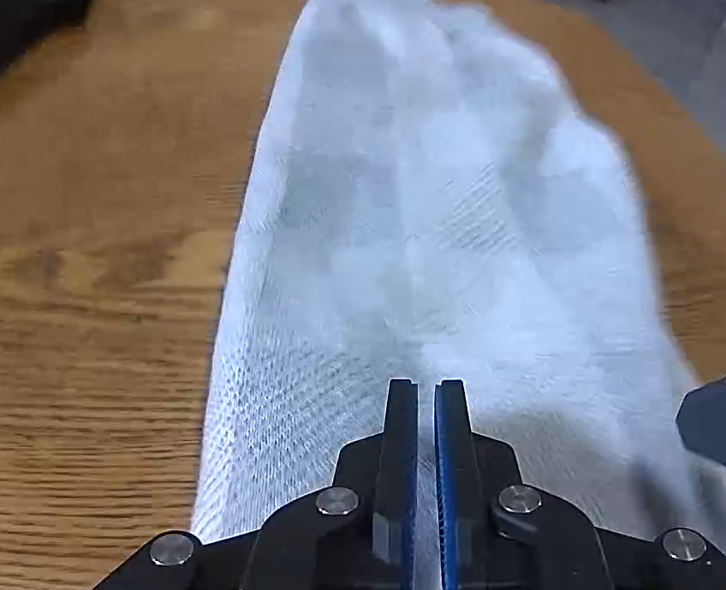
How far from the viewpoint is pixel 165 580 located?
69 mm

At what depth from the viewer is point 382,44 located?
1.039 ft

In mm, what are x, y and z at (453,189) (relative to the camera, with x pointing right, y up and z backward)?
(42, 49, -241)

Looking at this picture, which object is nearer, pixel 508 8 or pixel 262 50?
pixel 262 50

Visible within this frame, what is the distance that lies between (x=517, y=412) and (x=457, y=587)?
0.107m

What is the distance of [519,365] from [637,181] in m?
0.233

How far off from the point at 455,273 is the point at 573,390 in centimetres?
6.6

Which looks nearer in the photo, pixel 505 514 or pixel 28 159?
pixel 505 514

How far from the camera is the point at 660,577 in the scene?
6.1 cm

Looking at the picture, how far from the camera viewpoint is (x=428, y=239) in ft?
0.720

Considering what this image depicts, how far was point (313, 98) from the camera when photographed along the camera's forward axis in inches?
10.52

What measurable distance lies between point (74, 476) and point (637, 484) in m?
0.196

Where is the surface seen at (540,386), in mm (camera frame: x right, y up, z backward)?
(62, -33, -177)

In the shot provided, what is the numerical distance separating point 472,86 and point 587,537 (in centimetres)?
28.3

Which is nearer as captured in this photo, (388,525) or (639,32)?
(388,525)

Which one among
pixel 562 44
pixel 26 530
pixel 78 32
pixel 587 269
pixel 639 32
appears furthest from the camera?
pixel 639 32

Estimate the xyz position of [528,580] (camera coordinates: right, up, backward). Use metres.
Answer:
(0.024, -0.044, -0.069)

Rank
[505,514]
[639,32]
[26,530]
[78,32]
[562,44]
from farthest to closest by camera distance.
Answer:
[639,32] → [562,44] → [78,32] → [26,530] → [505,514]

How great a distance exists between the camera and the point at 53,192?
0.227m

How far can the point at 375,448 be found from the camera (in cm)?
10.7

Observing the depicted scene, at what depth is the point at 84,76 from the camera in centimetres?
28.6

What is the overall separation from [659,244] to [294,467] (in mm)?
266

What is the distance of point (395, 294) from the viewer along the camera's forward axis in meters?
0.196
